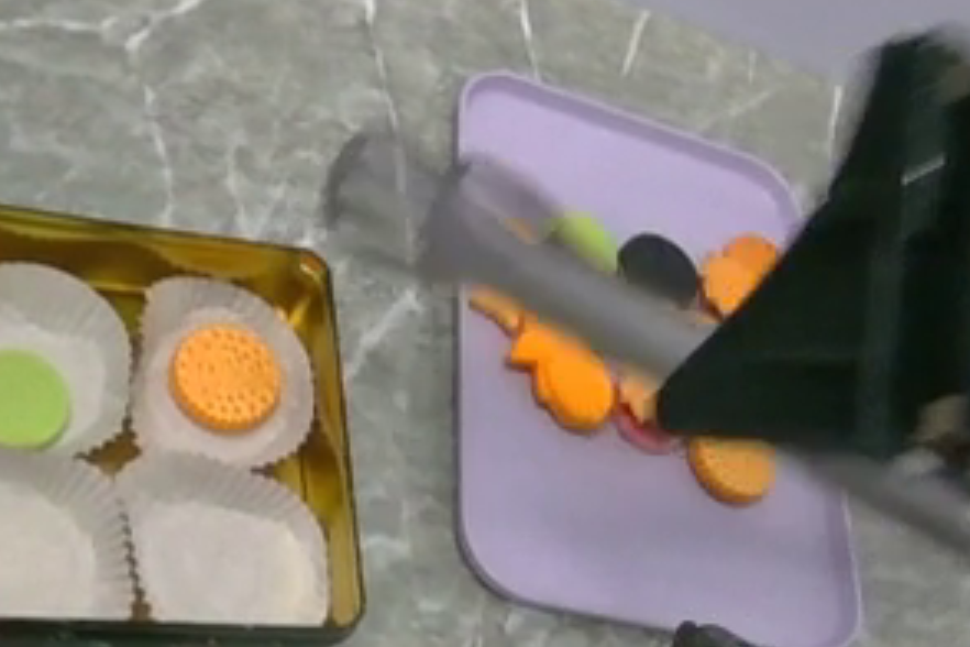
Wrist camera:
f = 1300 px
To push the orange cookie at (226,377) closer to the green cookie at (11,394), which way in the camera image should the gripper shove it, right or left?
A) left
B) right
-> A
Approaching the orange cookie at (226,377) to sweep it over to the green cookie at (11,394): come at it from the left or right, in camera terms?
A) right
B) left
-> A
